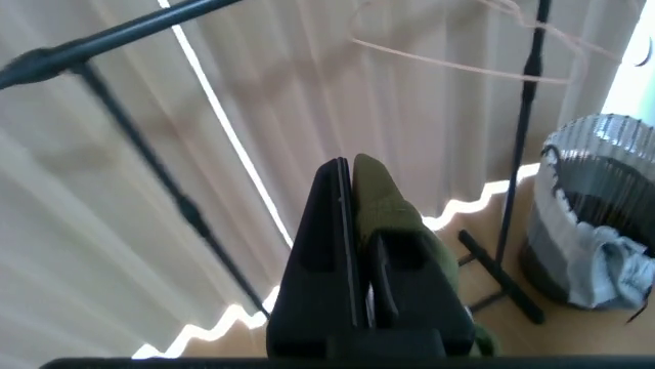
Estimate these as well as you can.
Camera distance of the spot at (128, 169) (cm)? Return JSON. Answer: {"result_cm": 79.3}
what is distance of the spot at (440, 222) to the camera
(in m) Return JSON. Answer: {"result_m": 1.426}
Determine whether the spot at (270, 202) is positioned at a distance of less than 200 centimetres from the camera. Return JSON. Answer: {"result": true}
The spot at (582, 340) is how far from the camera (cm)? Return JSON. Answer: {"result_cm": 103.4}
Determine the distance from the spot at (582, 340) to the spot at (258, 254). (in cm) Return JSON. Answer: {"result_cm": 108.0}
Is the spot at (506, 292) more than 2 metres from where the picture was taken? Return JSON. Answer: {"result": false}
